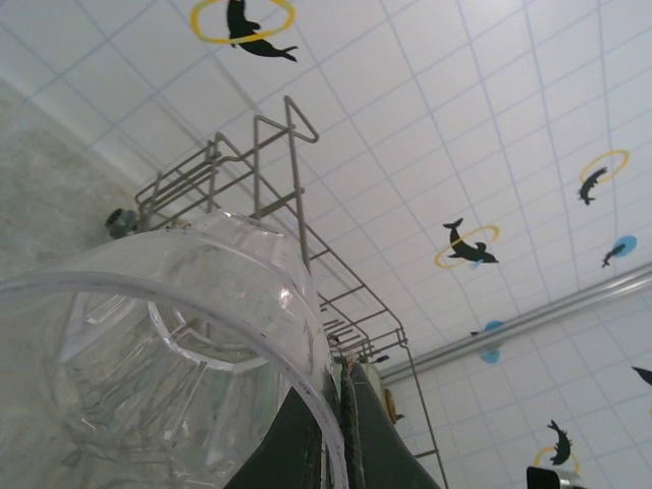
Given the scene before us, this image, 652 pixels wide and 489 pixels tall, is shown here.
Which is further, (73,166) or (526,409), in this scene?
(526,409)

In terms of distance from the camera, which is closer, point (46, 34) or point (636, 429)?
point (46, 34)

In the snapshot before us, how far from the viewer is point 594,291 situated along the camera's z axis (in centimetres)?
89.7

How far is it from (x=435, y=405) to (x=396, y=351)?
15.7cm

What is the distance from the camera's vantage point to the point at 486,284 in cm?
84.3

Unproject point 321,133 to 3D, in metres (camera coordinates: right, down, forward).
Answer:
(-0.005, -0.149, 0.532)

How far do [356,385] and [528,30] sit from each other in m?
0.537

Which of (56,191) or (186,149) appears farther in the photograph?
(186,149)

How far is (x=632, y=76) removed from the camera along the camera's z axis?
53.5 cm

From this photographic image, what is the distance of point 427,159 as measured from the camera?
23.11 inches

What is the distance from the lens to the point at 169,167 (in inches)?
21.09

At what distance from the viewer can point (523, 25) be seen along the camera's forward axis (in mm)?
465

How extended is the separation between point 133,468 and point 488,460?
0.893 meters

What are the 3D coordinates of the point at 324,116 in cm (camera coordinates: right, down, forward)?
(0.0, -16.7, 51.5)

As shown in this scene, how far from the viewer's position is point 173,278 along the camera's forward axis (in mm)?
80

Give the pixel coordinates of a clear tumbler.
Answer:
(154,337)

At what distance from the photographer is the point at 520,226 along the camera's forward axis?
0.725m

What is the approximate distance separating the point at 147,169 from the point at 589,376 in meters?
0.938
